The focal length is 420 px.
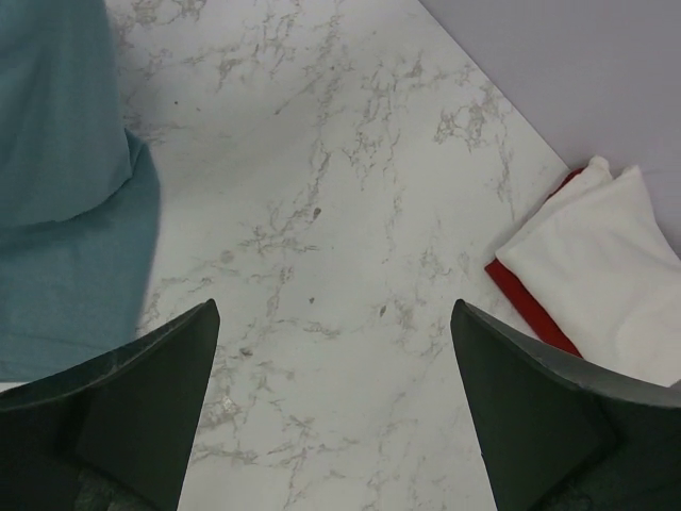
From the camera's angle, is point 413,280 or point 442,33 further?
point 442,33

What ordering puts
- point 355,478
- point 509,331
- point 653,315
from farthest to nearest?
point 653,315
point 355,478
point 509,331

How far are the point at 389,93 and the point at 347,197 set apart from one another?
0.495 feet

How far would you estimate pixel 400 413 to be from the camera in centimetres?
44.1

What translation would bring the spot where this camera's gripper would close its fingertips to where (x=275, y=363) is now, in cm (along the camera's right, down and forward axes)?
(-6.1, 8.5, 26.3)

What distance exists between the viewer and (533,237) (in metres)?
0.47

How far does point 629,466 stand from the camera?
0.06 metres

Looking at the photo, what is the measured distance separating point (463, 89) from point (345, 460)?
471mm

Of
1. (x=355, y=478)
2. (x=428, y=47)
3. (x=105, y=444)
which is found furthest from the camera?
(x=428, y=47)

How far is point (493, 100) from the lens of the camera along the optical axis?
55.8 cm

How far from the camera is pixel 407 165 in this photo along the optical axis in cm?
49.9

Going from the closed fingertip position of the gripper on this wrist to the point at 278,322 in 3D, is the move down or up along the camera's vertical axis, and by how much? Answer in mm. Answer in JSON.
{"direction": "down", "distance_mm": 45}

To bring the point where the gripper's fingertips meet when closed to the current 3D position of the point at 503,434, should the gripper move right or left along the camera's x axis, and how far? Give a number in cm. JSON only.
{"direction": "right", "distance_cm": 4.4}

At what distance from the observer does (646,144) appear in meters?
0.48

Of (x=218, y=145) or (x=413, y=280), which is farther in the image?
(x=413, y=280)

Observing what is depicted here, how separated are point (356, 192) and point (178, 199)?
191 millimetres

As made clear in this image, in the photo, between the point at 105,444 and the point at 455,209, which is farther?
the point at 455,209

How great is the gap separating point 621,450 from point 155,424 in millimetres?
95

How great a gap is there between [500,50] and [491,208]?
0.20 m

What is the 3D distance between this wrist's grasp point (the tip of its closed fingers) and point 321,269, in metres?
0.29

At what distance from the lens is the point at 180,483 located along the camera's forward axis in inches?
4.59

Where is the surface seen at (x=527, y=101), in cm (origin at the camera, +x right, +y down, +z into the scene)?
(25.1, -20.6, 55.0)

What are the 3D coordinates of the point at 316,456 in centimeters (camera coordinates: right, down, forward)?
(-2.2, 19.7, 40.8)

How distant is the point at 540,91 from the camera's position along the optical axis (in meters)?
0.53

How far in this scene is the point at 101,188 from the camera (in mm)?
353

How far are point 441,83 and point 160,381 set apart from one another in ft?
1.75

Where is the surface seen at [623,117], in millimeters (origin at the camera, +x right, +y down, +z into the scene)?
(333, -163, 482)
